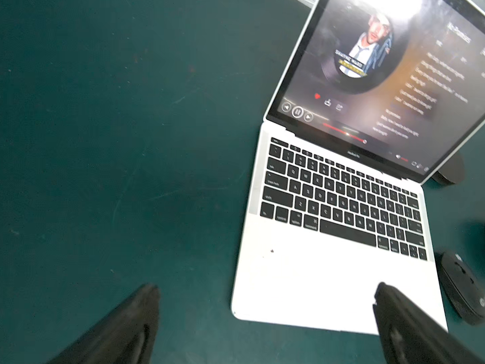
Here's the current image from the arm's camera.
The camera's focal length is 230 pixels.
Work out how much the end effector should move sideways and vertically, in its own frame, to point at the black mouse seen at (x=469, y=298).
To line the gripper up with the black mouse seen at (x=469, y=298) in its own frame, it should move 28.7cm to the right and 20.8cm down.
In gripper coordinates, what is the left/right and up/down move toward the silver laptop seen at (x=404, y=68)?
The gripper should go 15.4cm to the right and 7.0cm up.
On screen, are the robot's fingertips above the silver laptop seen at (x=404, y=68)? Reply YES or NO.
NO.
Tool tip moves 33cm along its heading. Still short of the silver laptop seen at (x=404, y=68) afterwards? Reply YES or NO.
NO
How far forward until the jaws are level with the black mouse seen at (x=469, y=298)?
I'd say 14.7cm.
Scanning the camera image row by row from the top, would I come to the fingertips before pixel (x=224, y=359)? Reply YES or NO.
YES.
